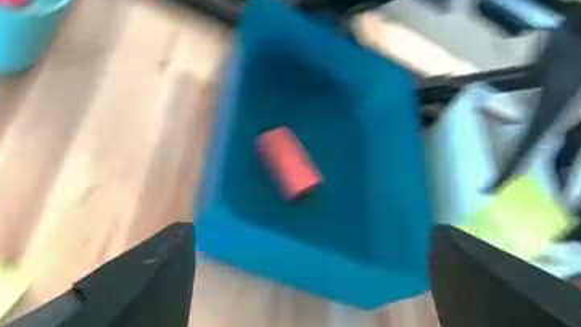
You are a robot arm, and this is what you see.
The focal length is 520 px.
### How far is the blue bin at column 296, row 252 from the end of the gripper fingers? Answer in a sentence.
The blue bin at column 296, row 252 sits 240mm from the gripper's fingertips.

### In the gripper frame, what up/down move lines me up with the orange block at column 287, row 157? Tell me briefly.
Shift 95mm down.

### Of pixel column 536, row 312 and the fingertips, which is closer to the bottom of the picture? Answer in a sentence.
Pixel column 536, row 312 is nearer the bottom of the picture than the fingertips.

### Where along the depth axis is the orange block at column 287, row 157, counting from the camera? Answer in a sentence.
The photo places the orange block at column 287, row 157 at a depth of 447mm.

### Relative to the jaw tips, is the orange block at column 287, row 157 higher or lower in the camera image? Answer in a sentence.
The orange block at column 287, row 157 is higher in the camera image.

